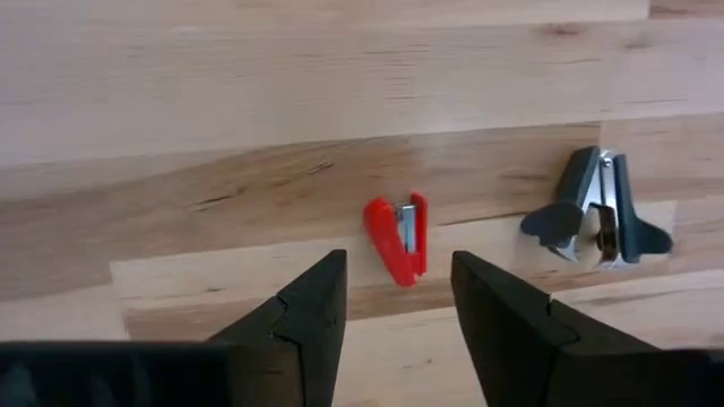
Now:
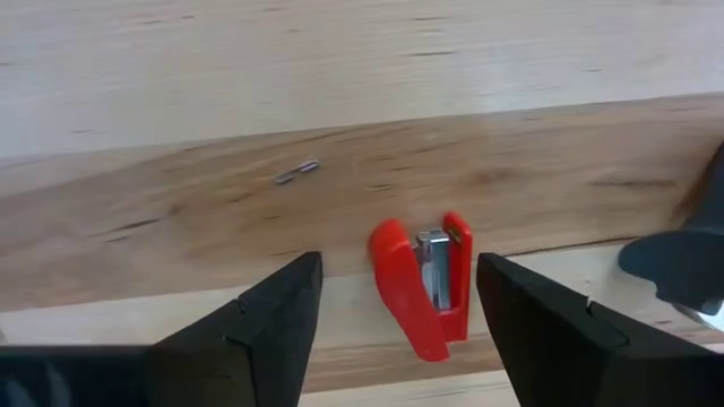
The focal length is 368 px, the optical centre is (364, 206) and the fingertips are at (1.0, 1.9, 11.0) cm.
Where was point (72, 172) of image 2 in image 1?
[179, 166]
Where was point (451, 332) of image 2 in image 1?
[417, 267]
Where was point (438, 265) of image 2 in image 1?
[407, 223]
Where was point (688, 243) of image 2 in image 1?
[558, 211]
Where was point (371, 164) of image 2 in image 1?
[365, 162]
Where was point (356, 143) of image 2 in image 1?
[356, 149]
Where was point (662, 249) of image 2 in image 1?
[542, 216]
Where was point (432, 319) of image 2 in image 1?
[405, 259]
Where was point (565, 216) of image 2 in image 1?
[486, 197]
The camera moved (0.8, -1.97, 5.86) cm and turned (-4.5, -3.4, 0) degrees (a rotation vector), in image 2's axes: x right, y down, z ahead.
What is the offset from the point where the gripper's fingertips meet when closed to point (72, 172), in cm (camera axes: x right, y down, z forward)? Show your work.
In image 1: (179, 166)
Lens distortion: small
Without the rotation = (179, 166) rotated by (4.5, 3.4, 0) degrees = (204, 138)
Parallax in x = 204 - 72 = 132 px
Pixels from centre = 204 - 364 = -160 px
Depth = (focal length * move right - pixels from centre * move ahead) / parallax = (368 * 0.8 - (-160) * 5.86) / 132 = (294.4 - (-937.6)) / 132 = 1232 / 132 = 9.3 cm
Right of the camera = (x - centre x) * depth / focal length = (72 - 364) * 9.3 / 368 = -7.4 cm
Down from the camera = (y - centre y) * depth / focal length = (172 - 206) * 9.3 / 368 = -0.9 cm
From the fingertips = (right, down, depth) - fingertips = (-7.4, -0.9, 9.3) - (1.0, 1.9, 11.0) = (-8.4, -2.8, -1.7) cm
If I closed now, would that point be between the fingertips? no
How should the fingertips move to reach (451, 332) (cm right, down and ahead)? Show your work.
In image 1: (417, 267)
Lens distortion: small
Without the rotation = (417, 267) rotated by (4.5, 3.4, 0) degrees = (439, 238)
Parallax in y = 238 - 332 = -94 px
Pixels from centre = 238 - 206 = 32 px
Depth = (focal length * move down - pixels from centre * move ahead) / parallax = (368 * (-1.97) - 32 * 5.86) / (-94) = (-724.96 - 187.52) / (-94) = -912.48 / (-94) = 9.7 cm
Right of the camera = (x - centre x) * depth / focal length = (451 - 364) * 9.7 / 368 = 2.3 cm
Down from the camera = (y - centre y) * depth / focal length = (332 - 206) * 9.7 / 368 = 3.3 cm
From the fingertips = (right, down, depth) - fingertips = (2.3, 3.3, 9.7) - (1.0, 1.9, 11.0) = (1.3, 1.4, -1.3) cm
If I closed now, would that point be between the fingertips? yes
